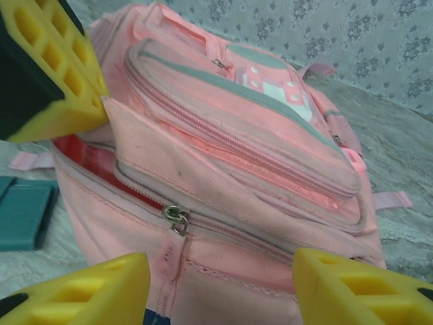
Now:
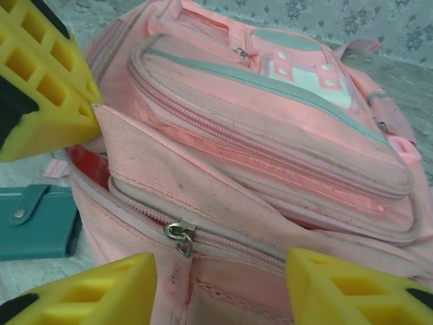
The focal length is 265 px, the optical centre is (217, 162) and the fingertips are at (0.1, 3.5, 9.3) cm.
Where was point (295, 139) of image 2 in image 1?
[271, 142]
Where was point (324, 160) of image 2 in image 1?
[294, 161]
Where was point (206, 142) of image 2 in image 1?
[195, 139]
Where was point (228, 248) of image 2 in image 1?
[217, 229]
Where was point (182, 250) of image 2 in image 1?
[177, 230]
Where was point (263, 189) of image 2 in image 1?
[245, 181]
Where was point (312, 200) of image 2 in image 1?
[284, 192]
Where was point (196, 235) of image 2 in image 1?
[190, 217]
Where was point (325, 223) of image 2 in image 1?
[293, 212]
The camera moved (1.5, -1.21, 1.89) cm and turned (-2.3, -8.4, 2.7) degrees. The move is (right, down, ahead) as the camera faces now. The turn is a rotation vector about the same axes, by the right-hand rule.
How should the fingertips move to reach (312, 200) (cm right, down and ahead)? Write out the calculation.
Match in image 1: (284, 192)
Lens distortion: small
Corrected for the turn = (284, 192) rotated by (2.3, 8.4, -2.7) degrees = (328, 178)
Shift in y = 178 - 200 = -22 px
Pixels from centre = 178 - 162 = 16 px
Depth = (focal length * move down - pixels from centre * move ahead) / shift = (265 * (-1.21) - 16 * 1.89) / (-22) = (-320.65 - 30.24) / (-22) = -350.89 / (-22) = 15.9 cm
Right of the camera = (x - centre x) * depth / focal length = (312 - 217) * 15.9 / 265 = 5.7 cm
Down from the camera = (y - centre y) * depth / focal length = (200 - 162) * 15.9 / 265 = 2.3 cm
Offset = (right, down, depth) - fingertips = (5.7, 2.3, 15.9) - (0.1, 3.5, 9.3) = (5.6, -1.2, 6.6) cm
Between the fingers? no
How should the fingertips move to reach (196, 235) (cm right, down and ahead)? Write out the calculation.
Match in image 1: (190, 217)
Lens distortion: small
Corrected for the turn = (190, 217) rotated by (2.3, 8.4, -2.7) degrees = (231, 206)
Shift in x = 231 - 196 = 35 px
Pixels from centre = 231 - 217 = 14 px
Depth = (focal length * move right - pixels from centre * move ahead) / shift = (265 * 1.5 - 14 * 1.89) / 35 = (397.5 - 26.46) / 35 = 371.04 / 35 = 10.6 cm
Right of the camera = (x - centre x) * depth / focal length = (196 - 217) * 10.6 / 265 = -0.8 cm
Down from the camera = (y - centre y) * depth / focal length = (235 - 162) * 10.6 / 265 = 2.9 cm
Offset = (right, down, depth) - fingertips = (-0.8, 2.9, 10.6) - (0.1, 3.5, 9.3) = (-0.9, -0.6, 1.3) cm
Between the fingers? maybe
